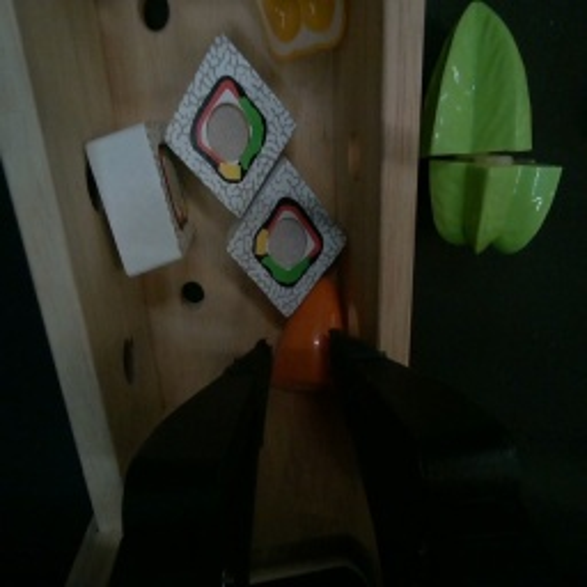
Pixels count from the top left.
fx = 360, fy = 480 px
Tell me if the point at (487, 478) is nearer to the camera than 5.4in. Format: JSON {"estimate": true}
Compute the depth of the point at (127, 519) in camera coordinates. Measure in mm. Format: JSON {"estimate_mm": 69}
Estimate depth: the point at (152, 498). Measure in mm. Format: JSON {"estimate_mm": 69}
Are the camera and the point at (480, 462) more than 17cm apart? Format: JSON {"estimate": false}
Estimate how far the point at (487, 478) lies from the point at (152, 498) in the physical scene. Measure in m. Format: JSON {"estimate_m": 0.066}
